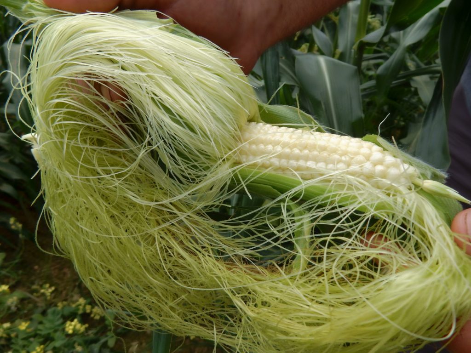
Q: Say which is nearer to the lens: the corn cob at (322, 155) or point (457, 18).
A: I'd say the corn cob at (322, 155).
Q: What distance is point (426, 294) from the camera at?
A: 290 millimetres, roughly.
Q: Less than 400 millimetres from the camera: is that where the green corn leaf at (332, 92) is? Answer yes or no.
A: no
Q: How far does point (447, 72) lie from the point of view of this shot?
A: It's roughly 436 millimetres from the lens.
Q: Compute the depth of point (435, 298) in camera coordinates.
A: Point (435, 298) sits about 291 millimetres away.
